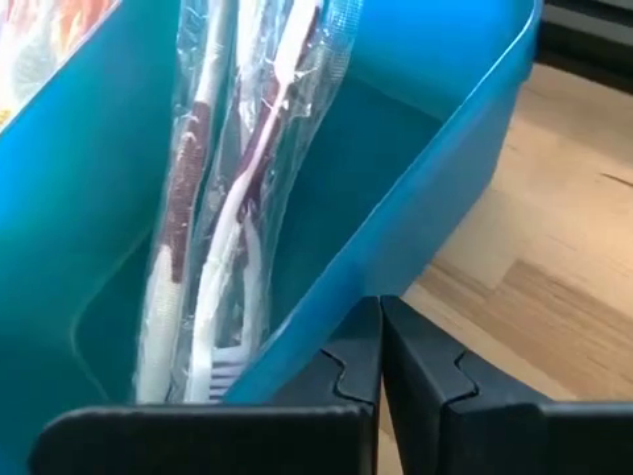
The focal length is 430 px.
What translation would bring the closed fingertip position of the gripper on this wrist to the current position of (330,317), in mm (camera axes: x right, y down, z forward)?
(-15, 1, -6)

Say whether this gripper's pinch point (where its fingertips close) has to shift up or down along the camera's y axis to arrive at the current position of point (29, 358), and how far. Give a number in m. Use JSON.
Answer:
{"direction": "down", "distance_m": 0.028}

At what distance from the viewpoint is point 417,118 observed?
158 millimetres

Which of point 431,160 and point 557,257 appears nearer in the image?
point 431,160

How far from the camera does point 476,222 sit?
14.0 cm

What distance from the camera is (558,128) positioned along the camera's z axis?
14.0cm

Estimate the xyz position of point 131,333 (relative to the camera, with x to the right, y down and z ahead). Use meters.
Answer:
(-0.072, 0.037, 0.171)

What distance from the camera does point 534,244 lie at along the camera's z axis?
130 millimetres

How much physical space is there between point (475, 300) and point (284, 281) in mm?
66

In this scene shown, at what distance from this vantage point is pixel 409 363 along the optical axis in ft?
0.24

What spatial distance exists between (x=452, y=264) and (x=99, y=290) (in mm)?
142

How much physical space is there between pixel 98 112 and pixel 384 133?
0.10 metres

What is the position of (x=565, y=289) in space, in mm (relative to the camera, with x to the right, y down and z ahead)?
(75, 16, 123)

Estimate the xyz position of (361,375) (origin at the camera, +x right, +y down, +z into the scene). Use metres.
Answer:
(0.007, 0.021, 0.064)

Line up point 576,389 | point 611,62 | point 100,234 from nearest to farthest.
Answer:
point 576,389 < point 611,62 < point 100,234

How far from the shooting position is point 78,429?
0.04 metres

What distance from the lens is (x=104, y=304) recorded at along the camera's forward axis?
179mm

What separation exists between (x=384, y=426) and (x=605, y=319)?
0.236 feet

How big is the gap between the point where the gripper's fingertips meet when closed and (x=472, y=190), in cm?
5.2

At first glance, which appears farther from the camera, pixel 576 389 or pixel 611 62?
pixel 611 62

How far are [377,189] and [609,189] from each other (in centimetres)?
7.5

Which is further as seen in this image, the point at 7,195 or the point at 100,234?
the point at 100,234

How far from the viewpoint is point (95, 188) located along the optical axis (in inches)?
6.54

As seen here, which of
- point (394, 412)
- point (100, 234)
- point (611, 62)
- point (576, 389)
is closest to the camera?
point (394, 412)

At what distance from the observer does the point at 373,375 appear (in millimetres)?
64

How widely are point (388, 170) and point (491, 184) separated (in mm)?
36

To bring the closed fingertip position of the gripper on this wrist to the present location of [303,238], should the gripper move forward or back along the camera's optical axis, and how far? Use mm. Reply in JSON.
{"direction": "forward", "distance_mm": 50}
